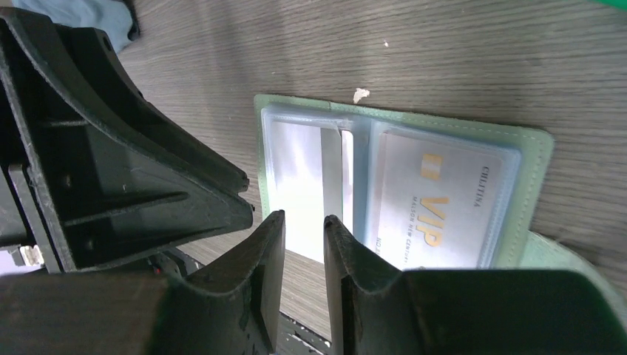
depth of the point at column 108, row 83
0.162 meters

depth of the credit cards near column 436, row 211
0.146 meters

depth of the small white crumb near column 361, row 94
0.162 meters

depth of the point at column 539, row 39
0.109 meters

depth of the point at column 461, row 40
0.125 meters

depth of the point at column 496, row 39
0.117 meters

